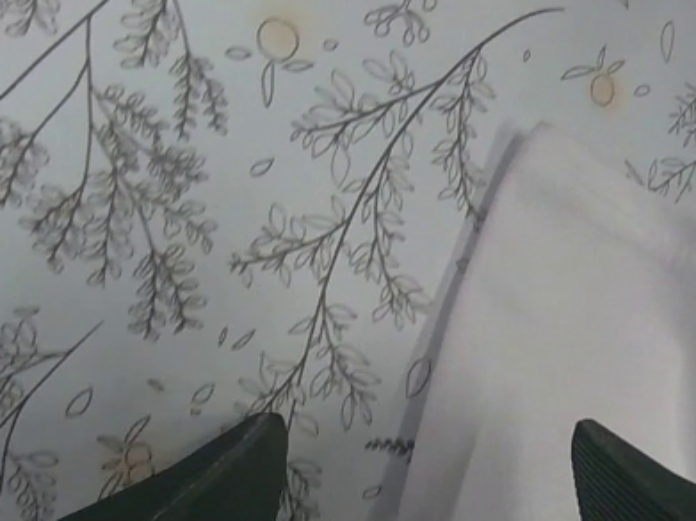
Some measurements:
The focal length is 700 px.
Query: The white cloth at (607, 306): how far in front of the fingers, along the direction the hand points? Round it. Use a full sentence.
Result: Measured along the approach axis, the fingertips are short of the white cloth at (607, 306) by 2 inches.
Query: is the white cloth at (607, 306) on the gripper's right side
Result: yes
